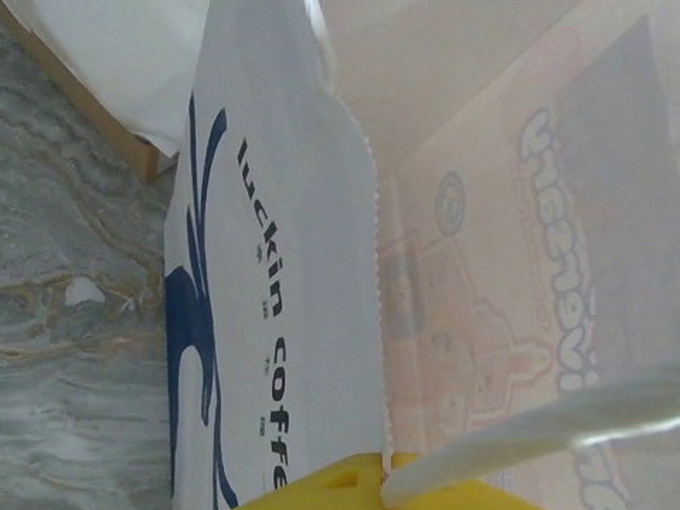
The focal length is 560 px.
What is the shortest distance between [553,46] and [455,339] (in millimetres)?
130

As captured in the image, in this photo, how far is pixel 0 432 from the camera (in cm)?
31.7

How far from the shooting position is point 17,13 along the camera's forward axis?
346 millimetres

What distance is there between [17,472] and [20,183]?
6.73 inches

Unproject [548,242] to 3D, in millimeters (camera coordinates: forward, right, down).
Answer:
(200, 77, -4)

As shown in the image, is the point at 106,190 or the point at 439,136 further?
the point at 106,190

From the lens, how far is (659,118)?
0.515 ft

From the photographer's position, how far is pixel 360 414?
9.3 centimetres

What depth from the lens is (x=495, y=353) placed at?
228 millimetres

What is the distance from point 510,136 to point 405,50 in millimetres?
53

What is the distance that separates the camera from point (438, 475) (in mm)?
72

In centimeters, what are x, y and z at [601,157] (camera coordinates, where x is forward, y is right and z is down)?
(17.6, 8.5, -3.2)

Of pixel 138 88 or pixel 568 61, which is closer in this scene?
pixel 568 61

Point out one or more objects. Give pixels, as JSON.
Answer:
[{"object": "white paper bag", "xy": [274, 364]}]

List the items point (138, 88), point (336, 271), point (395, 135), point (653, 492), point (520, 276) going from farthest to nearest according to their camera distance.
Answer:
point (138, 88), point (395, 135), point (520, 276), point (653, 492), point (336, 271)

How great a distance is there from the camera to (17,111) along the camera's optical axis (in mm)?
367

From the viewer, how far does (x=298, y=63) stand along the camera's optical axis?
0.396ft

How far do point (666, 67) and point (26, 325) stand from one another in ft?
1.133
